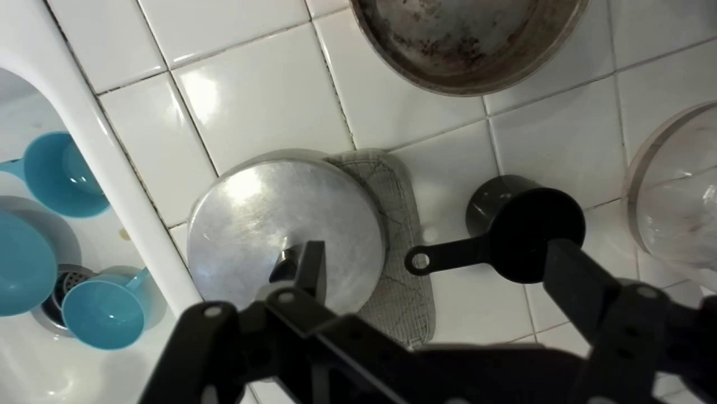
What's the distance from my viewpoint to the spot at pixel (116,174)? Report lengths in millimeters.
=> 317
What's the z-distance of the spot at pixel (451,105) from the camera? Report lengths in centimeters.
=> 32.9
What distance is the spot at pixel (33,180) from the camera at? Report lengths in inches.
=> 17.1
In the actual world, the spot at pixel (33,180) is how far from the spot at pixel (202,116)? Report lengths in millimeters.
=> 260
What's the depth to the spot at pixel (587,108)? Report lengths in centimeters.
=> 34.2
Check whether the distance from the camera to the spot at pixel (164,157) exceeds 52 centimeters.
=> No
